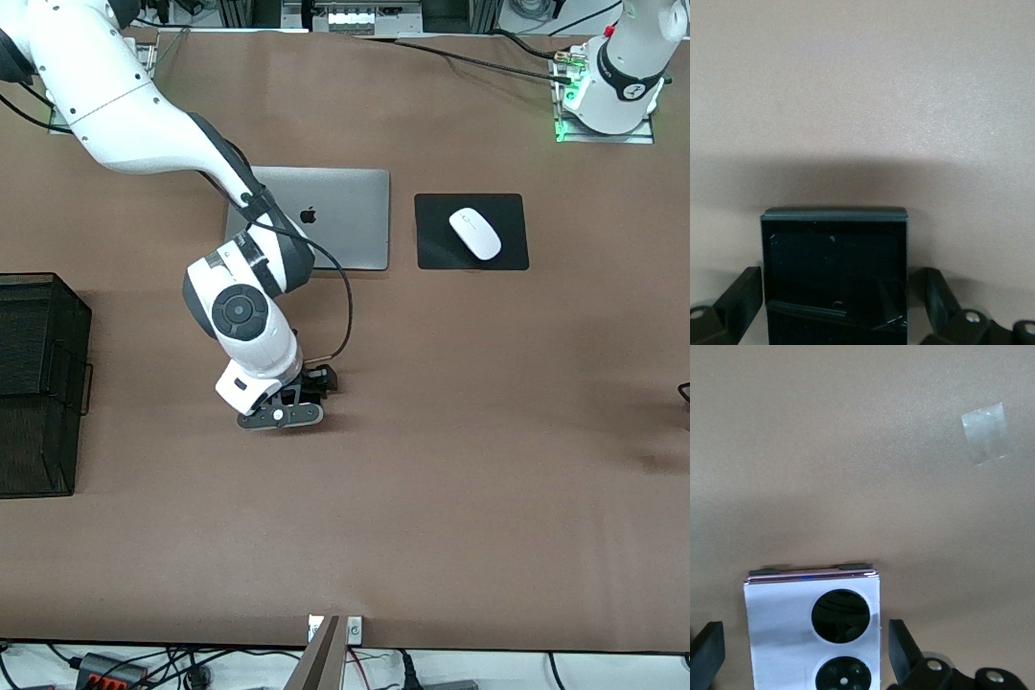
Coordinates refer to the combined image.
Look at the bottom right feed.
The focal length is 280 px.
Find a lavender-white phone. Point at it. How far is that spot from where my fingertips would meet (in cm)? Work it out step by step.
Where the fingertips would meet: at (807, 625), depth ≈ 16.4 cm
Lavender-white phone: at (812, 632), depth ≈ 15.4 cm
Ahead = object depth - fingertip depth = 15.4 - 16.4 = -1.0 cm
Right of the fingertips ≈ 0.3 cm
Down from the fingertips ≈ 0.0 cm
Distance = √(ahead² + right² + down²) = √((-1.0)² + 0.3² + 0.0²) = 1.0 cm
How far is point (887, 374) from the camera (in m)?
0.148
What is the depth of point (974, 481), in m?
0.160
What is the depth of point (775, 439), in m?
0.150
